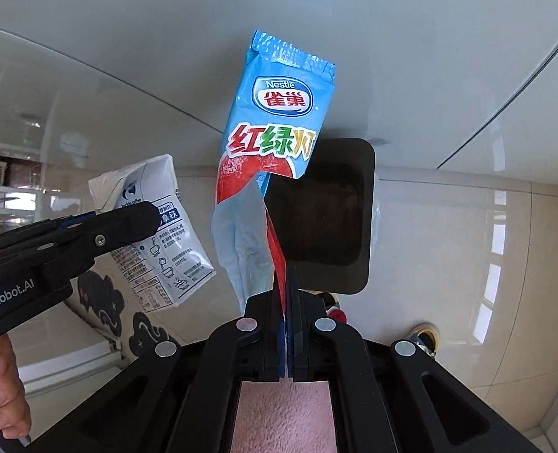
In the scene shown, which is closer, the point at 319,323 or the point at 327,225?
the point at 319,323

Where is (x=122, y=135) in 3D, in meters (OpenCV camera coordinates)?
(-0.288, -0.162, 0.383)

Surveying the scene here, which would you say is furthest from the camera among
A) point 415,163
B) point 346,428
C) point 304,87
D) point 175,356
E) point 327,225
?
point 415,163

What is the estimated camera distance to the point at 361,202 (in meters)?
0.312

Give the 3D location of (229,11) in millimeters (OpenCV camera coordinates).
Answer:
(-31, -130, 113)

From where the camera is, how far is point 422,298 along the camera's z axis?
55.4 cm

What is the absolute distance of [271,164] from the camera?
0.123m

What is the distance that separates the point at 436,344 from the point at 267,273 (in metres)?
0.649

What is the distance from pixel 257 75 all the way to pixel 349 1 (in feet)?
0.235

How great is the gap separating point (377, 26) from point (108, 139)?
495mm

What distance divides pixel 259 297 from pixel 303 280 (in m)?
0.264

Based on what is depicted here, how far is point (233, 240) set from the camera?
0.127 m

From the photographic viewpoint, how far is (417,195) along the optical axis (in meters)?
0.555

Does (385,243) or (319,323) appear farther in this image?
(385,243)

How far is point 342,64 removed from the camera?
0.167 meters

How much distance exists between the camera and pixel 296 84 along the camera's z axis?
121 mm

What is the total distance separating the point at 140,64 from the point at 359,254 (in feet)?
1.080

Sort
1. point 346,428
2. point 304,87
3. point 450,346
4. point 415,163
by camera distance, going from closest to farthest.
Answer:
point 346,428
point 304,87
point 415,163
point 450,346

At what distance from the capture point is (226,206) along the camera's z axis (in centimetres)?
12.3

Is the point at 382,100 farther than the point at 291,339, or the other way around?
the point at 382,100

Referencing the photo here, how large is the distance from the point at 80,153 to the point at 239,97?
0.656 m

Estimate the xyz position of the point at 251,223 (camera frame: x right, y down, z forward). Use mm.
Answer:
(-13, -1, 123)

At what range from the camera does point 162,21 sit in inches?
4.49
